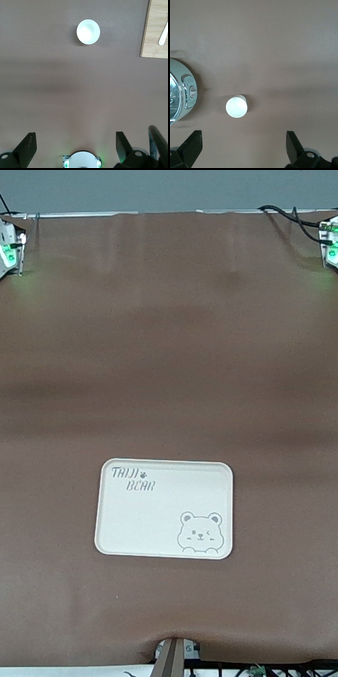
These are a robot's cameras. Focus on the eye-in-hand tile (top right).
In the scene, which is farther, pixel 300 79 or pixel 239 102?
pixel 300 79

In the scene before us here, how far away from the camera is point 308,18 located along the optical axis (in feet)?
1.75

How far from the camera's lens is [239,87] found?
22.99 inches

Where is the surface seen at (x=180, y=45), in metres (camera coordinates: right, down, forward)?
(-0.290, -0.152, 0.557)

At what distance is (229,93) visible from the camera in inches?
23.18

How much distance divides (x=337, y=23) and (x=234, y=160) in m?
0.71

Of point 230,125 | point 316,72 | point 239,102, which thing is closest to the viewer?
point 239,102

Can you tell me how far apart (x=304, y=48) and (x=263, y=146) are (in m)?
0.45

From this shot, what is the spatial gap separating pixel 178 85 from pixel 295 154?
42.5 centimetres

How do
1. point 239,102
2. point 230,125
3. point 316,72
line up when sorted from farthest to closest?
point 230,125 > point 316,72 > point 239,102

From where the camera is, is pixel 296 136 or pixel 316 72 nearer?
pixel 316 72

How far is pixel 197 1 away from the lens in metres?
0.53

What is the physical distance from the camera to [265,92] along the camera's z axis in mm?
586

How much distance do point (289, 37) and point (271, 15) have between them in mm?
106

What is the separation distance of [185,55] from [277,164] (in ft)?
2.01

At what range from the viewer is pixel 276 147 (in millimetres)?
626

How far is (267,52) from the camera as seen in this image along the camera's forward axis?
0.56 metres

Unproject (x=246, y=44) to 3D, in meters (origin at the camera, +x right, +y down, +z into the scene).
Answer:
(-0.029, -0.151, 0.554)

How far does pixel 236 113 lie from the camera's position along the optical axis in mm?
511

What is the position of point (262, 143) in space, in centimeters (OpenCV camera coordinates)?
(3.9, 26.2, 62.4)

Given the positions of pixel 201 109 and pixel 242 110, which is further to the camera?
pixel 201 109

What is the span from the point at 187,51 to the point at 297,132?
0.57 metres

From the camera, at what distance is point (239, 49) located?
55.8 cm
